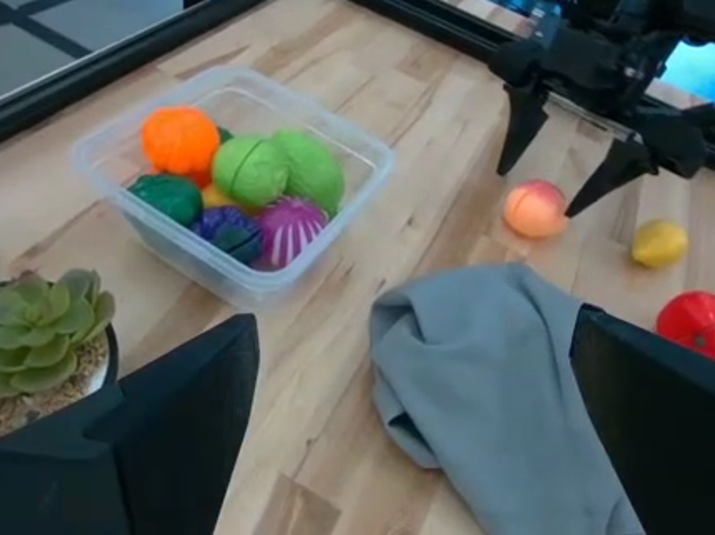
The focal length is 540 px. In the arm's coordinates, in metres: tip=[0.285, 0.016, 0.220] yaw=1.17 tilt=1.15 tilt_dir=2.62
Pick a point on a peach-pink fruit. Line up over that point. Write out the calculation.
Peach-pink fruit: pixel (535, 207)
Where the gripper would land: below the picture
Error right in the picture ≈ 0.190 m
Error up in the picture ≈ 0.282 m
Picture right, in the arm's axes = (cos(yaw), sin(yaw)) = (cos(1.17), sin(1.17)) = (0.390, 0.921)
Picture up, in the arm's axes = (-sin(yaw), cos(yaw)) = (-0.921, 0.390)
Move = error right × picture right + error up × picture up = 0.190 × (0.390, 0.921) + 0.282 × (-0.921, 0.390) = (-0.186, 0.285) m
New position = tip + move = (0.285, 0.016) + (-0.186, 0.285) = (0.099, 0.301) m
Length of the move = √((-0.186)² + 0.285²) = 0.340 m
Lined up before the move (within 0.02 m)? 0.340 ≥ 0.02, so no
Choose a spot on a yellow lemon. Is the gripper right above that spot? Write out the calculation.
Yellow lemon: pixel (659, 249)
Where the gripper would land: below the picture
Error right in the picture ≈ 0.308 m
Error up in the picture ≈ 0.267 m
Picture right, in the arm's axes = (cos(yaw), sin(yaw)) = (cos(1.17), sin(1.17)) = (0.390, 0.921)
Picture up, in the arm's axes = (-sin(yaw), cos(yaw)) = (-0.921, 0.390)
Move = error right × picture right + error up × picture up = 0.308 × (0.390, 0.921) + 0.267 × (-0.921, 0.390) = (-0.126, 0.388) m
New position = tip + move = (0.285, 0.016) + (-0.126, 0.388) = (0.159, 0.404) m
Length of the move = √((-0.126)² + 0.388²) = 0.408 m
Lined up (within 0.02 m)? 0.408 ≥ 0.02, so no
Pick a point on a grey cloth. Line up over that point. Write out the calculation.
Grey cloth: pixel (474, 325)
Where the gripper would land: below the picture
Error right in the picture ≈ 0.107 m
Error up in the picture ≈ 0.138 m
Picture right, in the arm's axes = (cos(yaw), sin(yaw)) = (cos(1.17), sin(1.17)) = (0.390, 0.921)
Picture up, in the arm's axes = (-sin(yaw), cos(yaw)) = (-0.921, 0.390)
Move = error right × picture right + error up × picture up = 0.107 × (0.390, 0.921) + 0.138 × (-0.921, 0.390) = (-0.085, 0.152) m
New position = tip + move = (0.285, 0.016) + (-0.085, 0.152) = (0.200, 0.168) m
Length of the move = √((-0.085)² + 0.152²) = 0.174 m
Lined up before the move (within 0.02 m)? 0.174 ≥ 0.02, so no
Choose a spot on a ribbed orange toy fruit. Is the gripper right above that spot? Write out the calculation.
Ribbed orange toy fruit: pixel (180, 134)
Where the gripper would land: below the picture
Error right in the picture ≈ -0.098 m
Error up in the picture ≈ 0.243 m
Picture right, in the arm's axes = (cos(yaw), sin(yaw)) = (cos(1.17), sin(1.17)) = (0.390, 0.921)
Picture up, in the arm's axes = (-sin(yaw), cos(yaw)) = (-0.921, 0.390)
Move = error right × picture right + error up × picture up = -0.098 × (0.390, 0.921) + 0.243 × (-0.921, 0.390) = (-0.262, 0.005) m
New position = tip + move = (0.285, 0.016) + (-0.262, 0.005) = (0.023, 0.021) m
Length of the move = √((-0.262)² + 0.005²) = 0.262 m
Lined up (within 0.02 m)? 0.262 ≥ 0.02, so no
